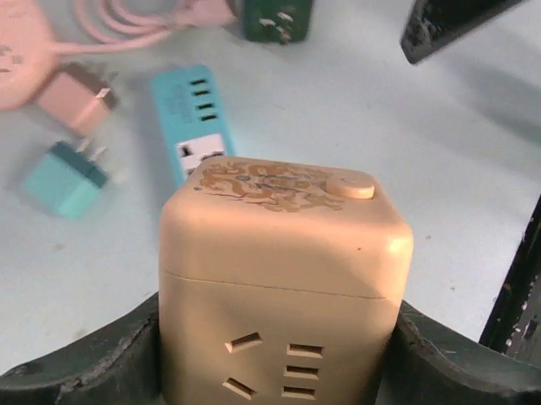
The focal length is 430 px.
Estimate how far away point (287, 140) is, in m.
0.356
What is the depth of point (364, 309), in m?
0.094
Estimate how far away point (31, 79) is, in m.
0.331
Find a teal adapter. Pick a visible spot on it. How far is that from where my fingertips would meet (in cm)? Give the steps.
Where the fingertips would meet: pixel (275, 287), depth ≈ 14.9 cm
Teal adapter: pixel (66, 179), depth ≈ 30.8 cm
Ahead = object depth − fingertip depth = 30.8 − 14.9 = 15.9 cm
Right of the fingertips ≈ -15.5 cm
Down from the fingertips ≈ -6.0 cm
Distance = √(ahead² + right² + down²) = √(15.9² + (-15.5)² + (-6.0)²) = 23.0 cm
